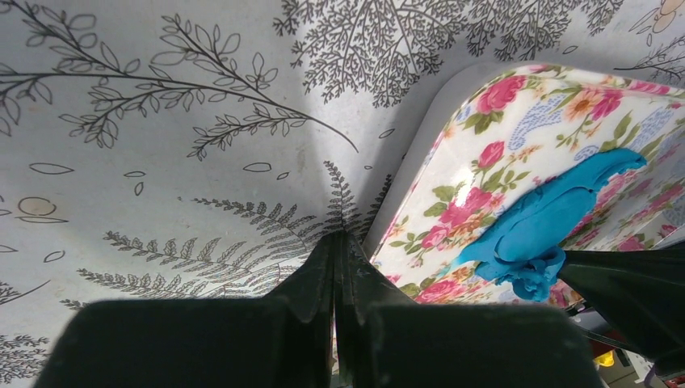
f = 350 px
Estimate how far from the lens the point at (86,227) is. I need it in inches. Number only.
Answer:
4.0
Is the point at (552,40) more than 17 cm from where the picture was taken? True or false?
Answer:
false
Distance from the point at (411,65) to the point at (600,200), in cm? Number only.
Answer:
18.6
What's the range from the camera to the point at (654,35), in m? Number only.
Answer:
0.130
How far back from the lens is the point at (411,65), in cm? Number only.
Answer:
10.2
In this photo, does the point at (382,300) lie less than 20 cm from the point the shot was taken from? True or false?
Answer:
true
